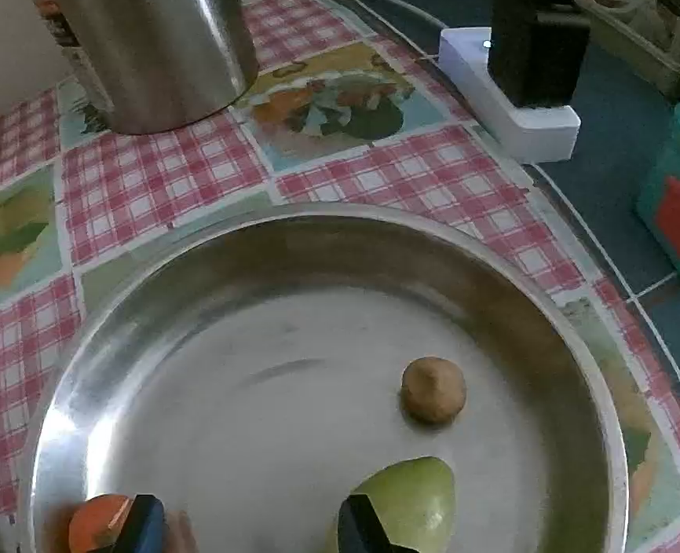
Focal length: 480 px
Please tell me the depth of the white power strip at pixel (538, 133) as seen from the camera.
Approximately 0.250 meters.
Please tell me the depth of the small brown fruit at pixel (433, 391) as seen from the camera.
Approximately 0.172 meters.
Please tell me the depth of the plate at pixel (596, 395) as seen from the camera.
Approximately 0.156 meters.
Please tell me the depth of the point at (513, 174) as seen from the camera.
Approximately 0.259 meters.
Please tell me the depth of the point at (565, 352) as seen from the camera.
Approximately 0.169 meters.
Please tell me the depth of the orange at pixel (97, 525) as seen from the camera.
Approximately 0.137 meters.
